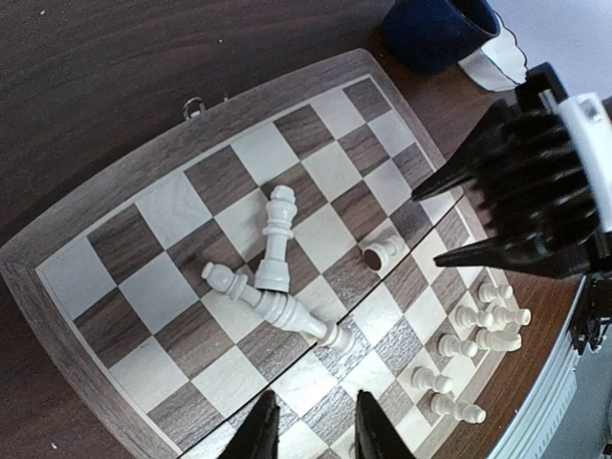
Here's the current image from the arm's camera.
**Question:** Need the vertical delta between the gripper's pointing axis and the dark blue mug in gripper coordinates. Measure in m. Tell me briefly.
**Answer:** About 0.153 m up.

**Question:** left or right for the small pawn near [426, 380]
Tell me briefly.
**Answer:** Right!

**Question:** so is the dark blue mug left of the tool tip or what
True or false?
**Answer:** false

